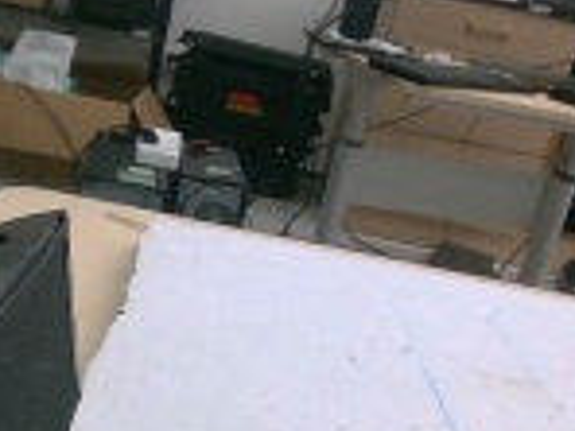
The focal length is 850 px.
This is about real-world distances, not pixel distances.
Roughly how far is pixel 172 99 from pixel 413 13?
86.4 centimetres

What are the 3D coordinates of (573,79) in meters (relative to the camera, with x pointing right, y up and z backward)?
(0.722, 0.345, -2.177)

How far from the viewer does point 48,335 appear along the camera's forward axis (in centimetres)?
9.3

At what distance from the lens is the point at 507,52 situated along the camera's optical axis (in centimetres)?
275.8

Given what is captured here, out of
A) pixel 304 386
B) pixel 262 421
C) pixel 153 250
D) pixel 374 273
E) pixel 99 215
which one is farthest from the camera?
pixel 99 215

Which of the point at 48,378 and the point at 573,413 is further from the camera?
the point at 573,413

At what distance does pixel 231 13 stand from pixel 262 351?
3.038 meters

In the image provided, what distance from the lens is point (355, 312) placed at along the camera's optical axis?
1.340 ft

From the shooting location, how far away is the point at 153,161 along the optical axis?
1702mm

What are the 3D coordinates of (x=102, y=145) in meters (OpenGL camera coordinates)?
(-0.392, 0.148, -1.774)

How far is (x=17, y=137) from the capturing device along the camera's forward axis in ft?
8.543

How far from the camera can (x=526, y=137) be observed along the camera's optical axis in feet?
9.289

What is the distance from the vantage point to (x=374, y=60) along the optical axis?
5.220 ft

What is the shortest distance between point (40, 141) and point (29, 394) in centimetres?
264.3

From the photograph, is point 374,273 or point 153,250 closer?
point 153,250

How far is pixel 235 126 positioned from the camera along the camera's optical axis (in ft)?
9.401

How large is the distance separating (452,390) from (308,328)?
0.227 ft

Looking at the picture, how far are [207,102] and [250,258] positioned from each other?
8.151ft

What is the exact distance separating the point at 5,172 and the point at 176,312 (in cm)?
245.0

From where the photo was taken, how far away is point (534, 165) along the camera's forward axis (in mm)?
2853

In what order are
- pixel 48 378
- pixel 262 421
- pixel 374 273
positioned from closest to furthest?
pixel 48 378, pixel 262 421, pixel 374 273

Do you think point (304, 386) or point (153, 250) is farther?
point (153, 250)

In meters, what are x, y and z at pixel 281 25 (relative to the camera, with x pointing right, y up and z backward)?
(-0.027, 0.735, -3.278)
